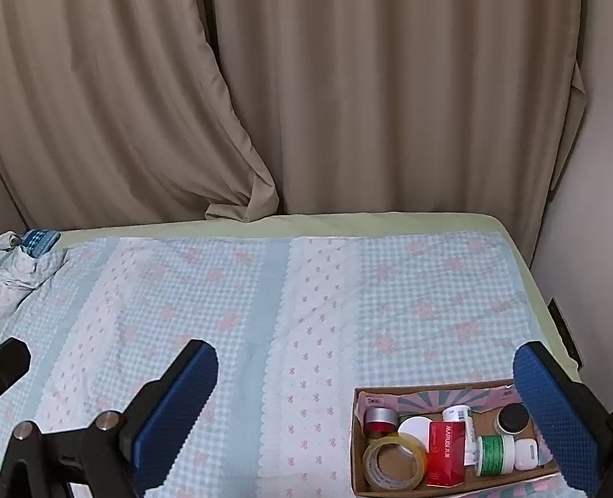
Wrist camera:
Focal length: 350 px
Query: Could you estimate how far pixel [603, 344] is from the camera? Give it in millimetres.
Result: 554 millimetres
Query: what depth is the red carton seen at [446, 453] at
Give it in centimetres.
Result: 40.1 centimetres
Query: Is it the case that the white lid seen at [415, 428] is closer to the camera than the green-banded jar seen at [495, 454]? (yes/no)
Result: No
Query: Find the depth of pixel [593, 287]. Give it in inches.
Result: 23.9 inches
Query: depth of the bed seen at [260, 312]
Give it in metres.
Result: 0.735 metres
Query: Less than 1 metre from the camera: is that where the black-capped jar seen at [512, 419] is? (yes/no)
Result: Yes
